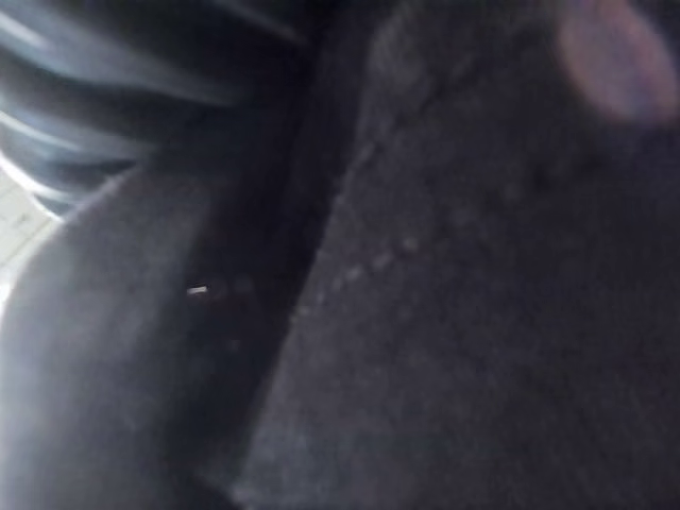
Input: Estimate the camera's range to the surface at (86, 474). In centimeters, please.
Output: 6.3 centimetres
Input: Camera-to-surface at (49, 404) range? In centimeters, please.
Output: 5.8 centimetres
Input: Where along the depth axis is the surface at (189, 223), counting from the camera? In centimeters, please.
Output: 5.9 centimetres
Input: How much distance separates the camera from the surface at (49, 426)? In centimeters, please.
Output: 6.6 centimetres
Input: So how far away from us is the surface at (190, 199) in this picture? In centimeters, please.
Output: 6.0 centimetres
